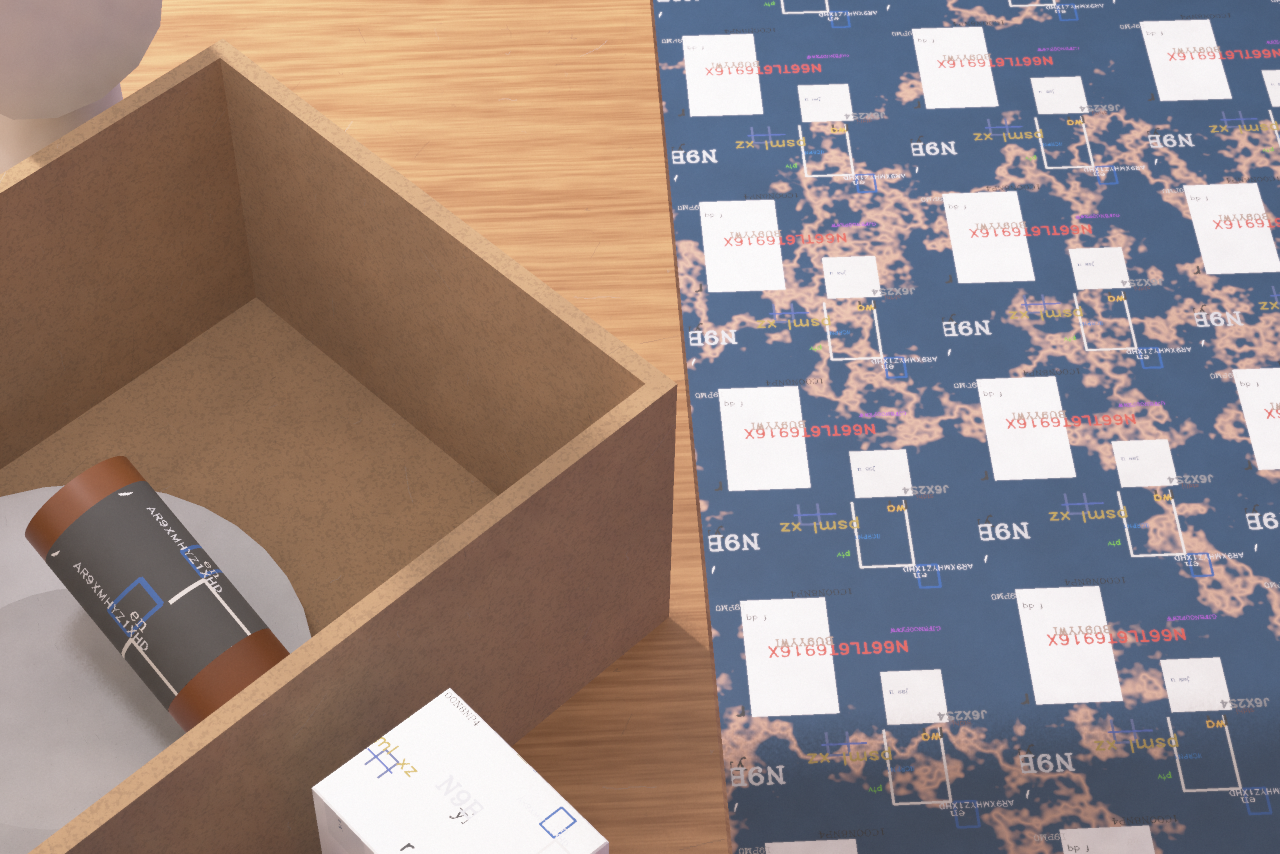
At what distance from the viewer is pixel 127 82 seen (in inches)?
57.71

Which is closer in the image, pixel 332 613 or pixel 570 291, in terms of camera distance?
pixel 332 613

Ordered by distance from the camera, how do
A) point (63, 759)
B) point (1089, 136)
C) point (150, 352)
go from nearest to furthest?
point (63, 759) < point (150, 352) < point (1089, 136)

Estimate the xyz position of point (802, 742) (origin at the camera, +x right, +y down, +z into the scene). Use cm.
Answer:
(12.1, 23.5, 195.9)

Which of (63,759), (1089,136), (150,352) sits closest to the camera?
(63,759)

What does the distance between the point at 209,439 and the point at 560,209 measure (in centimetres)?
23.6

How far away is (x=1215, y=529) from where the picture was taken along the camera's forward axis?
2.090m

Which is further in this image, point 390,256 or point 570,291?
point 570,291

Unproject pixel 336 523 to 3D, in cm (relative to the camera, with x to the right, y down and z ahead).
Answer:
(-14.7, 4.7, 126.9)

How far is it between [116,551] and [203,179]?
0.223m

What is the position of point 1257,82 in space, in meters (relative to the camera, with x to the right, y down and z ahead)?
(0.568, -0.317, 2.418)

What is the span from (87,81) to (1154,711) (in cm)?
104.9

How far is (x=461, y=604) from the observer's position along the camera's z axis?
1079mm

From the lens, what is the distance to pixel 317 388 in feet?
4.339

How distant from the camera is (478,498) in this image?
4.197ft

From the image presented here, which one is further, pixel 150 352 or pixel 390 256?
pixel 150 352

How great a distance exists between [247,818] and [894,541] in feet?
3.583

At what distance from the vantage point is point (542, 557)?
110.8 centimetres

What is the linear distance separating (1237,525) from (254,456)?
1041mm

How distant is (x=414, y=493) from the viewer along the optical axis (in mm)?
1281

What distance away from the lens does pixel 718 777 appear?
118.4 cm

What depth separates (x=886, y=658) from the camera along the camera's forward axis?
200.8cm

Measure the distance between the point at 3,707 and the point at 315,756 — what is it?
20.7 cm
